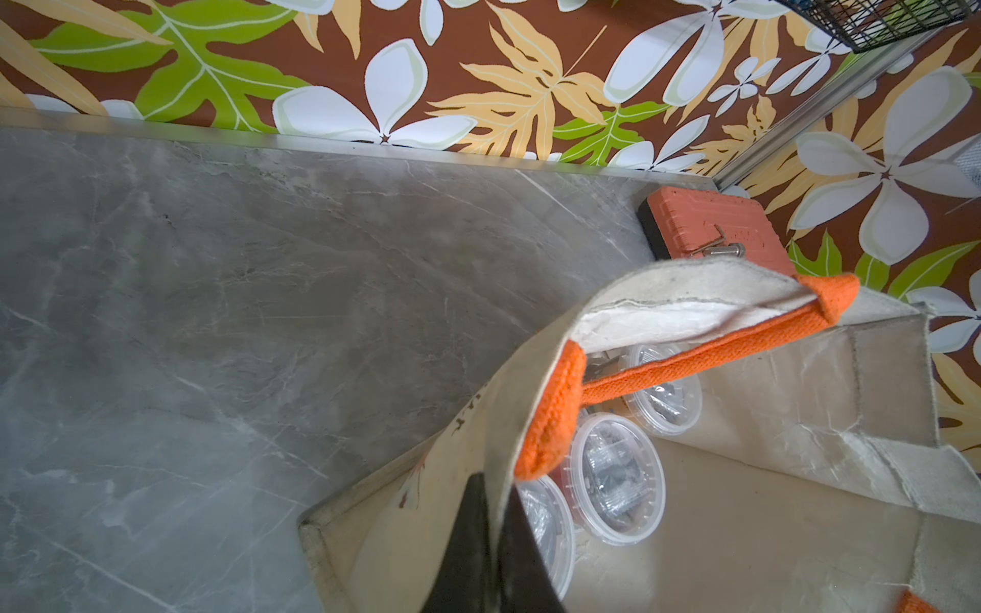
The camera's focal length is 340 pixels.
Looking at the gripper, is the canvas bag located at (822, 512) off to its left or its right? right
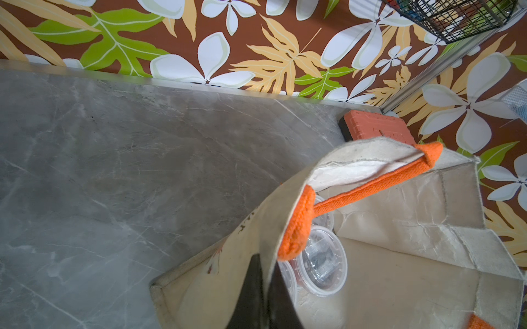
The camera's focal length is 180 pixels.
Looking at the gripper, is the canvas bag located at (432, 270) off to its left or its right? right
